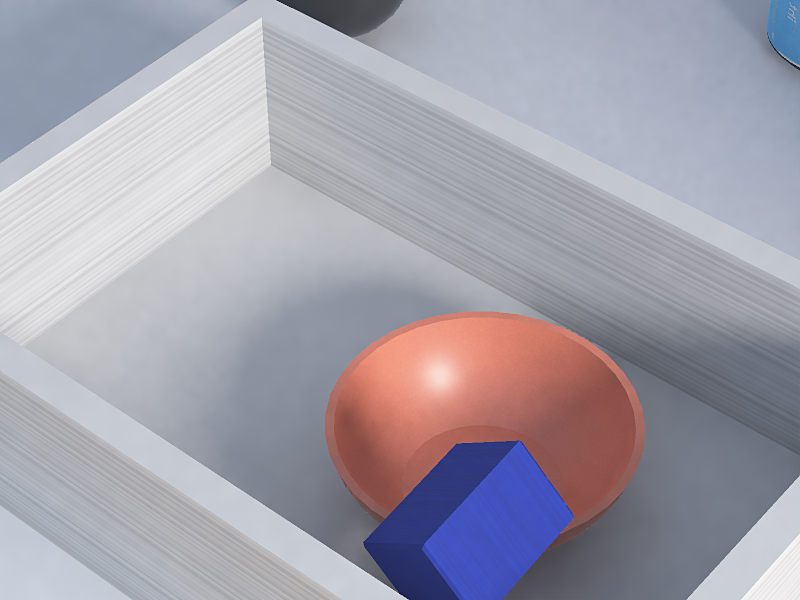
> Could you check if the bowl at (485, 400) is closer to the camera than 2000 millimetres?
Yes.
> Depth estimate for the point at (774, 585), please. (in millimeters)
580
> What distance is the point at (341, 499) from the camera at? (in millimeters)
682
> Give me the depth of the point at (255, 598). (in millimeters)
595
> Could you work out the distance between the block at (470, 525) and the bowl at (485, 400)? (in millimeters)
124
